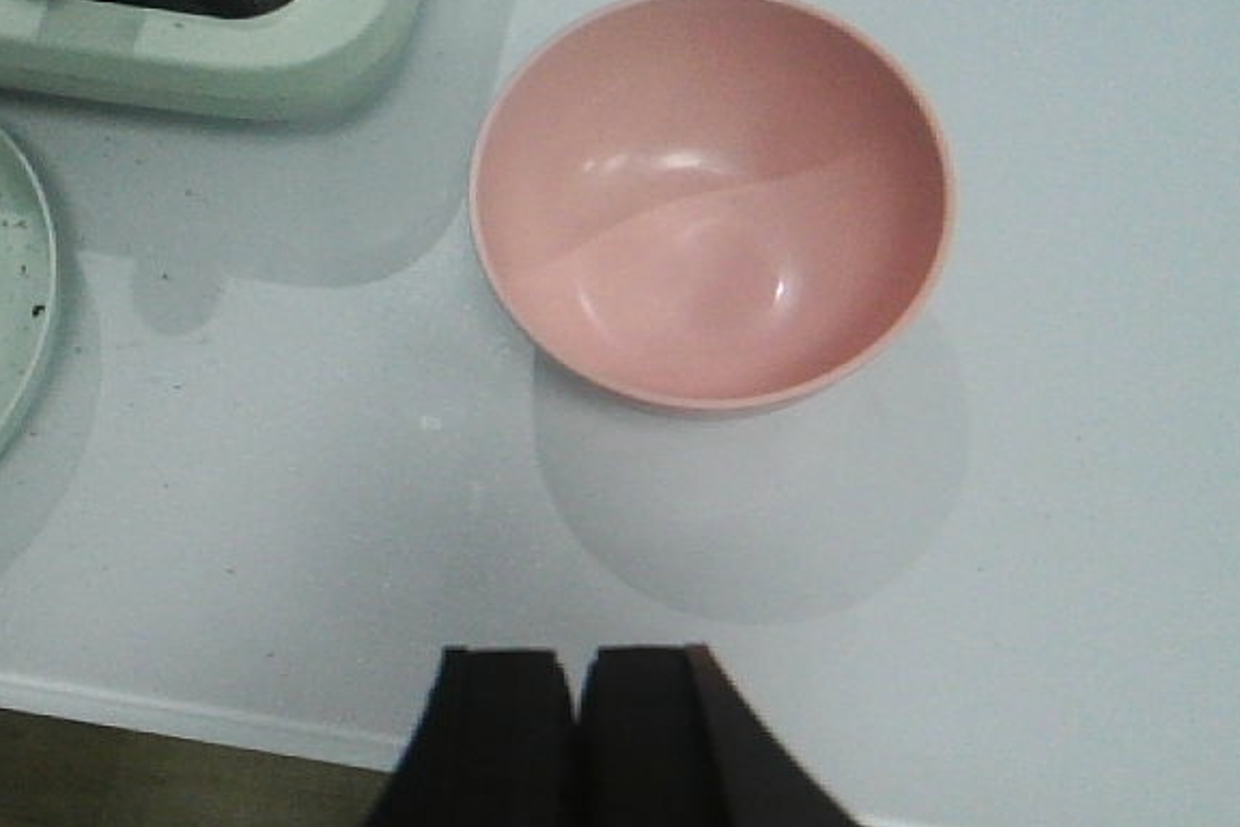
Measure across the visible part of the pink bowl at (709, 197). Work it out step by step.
Actual size: about 13.6 cm
Opposite edges: (470, 199), (950, 199)
Apparent size = 950 - 470 = 480 px
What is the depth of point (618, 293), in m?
0.34
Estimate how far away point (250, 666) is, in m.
0.32
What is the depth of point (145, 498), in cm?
33.9
